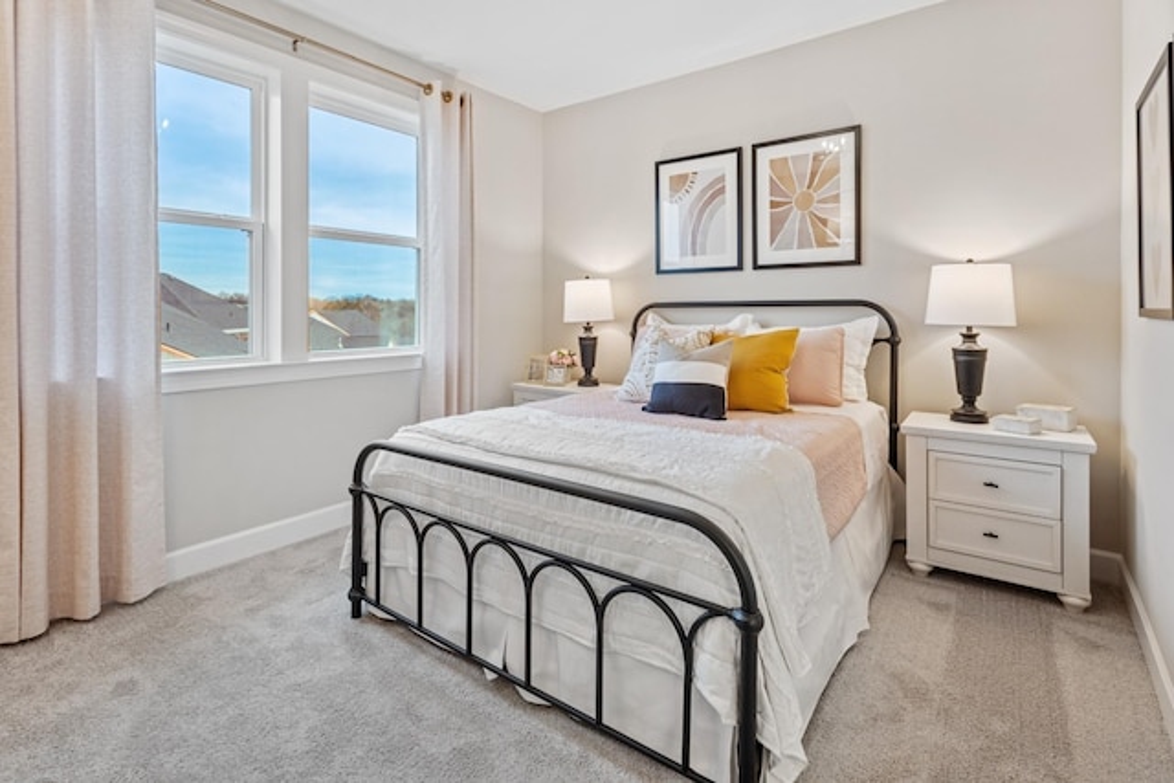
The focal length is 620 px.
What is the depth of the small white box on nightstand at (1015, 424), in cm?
250.2
